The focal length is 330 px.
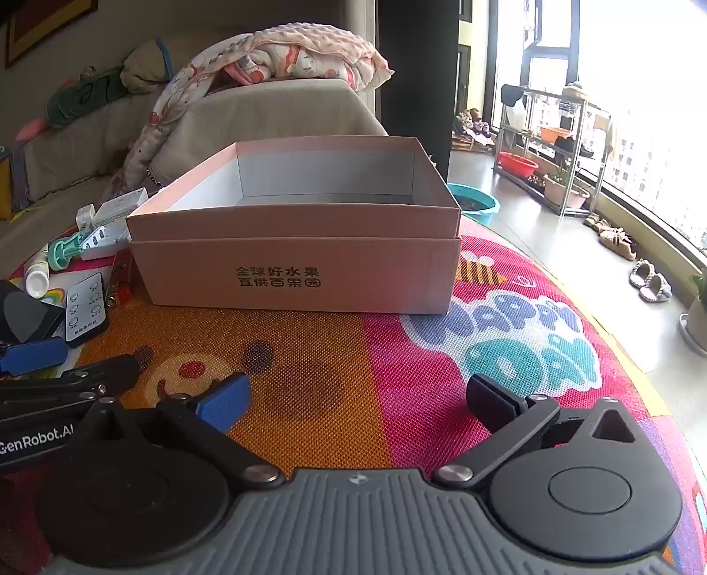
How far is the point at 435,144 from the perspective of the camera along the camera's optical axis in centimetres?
98.2

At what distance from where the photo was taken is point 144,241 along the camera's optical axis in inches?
6.69

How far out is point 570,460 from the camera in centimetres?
5.1

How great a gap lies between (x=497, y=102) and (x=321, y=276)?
365.5 centimetres

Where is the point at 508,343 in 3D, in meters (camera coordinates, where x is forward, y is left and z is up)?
(0.176, -0.087, -0.026)

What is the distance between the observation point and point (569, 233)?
5.141ft

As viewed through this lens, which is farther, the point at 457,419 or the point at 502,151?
the point at 502,151

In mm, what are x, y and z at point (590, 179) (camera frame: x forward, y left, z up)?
(1680, -1535, 786)

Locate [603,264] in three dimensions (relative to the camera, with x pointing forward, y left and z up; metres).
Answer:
(1.320, -1.236, 0.171)

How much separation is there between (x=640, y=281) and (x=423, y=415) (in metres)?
1.66

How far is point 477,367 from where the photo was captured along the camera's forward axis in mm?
163

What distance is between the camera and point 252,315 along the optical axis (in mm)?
194

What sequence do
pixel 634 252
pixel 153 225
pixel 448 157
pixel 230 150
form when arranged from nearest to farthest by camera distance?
1. pixel 153 225
2. pixel 230 150
3. pixel 448 157
4. pixel 634 252

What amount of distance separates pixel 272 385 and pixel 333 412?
0.04 m

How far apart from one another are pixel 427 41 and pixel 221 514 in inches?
43.01

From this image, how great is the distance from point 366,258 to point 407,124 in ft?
3.02

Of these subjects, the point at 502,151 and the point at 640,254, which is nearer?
the point at 640,254

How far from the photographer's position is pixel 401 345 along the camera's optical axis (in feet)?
0.58

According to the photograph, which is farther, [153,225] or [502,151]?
[502,151]

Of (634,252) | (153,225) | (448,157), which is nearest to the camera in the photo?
(153,225)

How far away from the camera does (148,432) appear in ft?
0.25

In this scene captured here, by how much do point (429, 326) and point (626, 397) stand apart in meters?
0.13

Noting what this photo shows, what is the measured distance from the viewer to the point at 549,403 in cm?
8.0
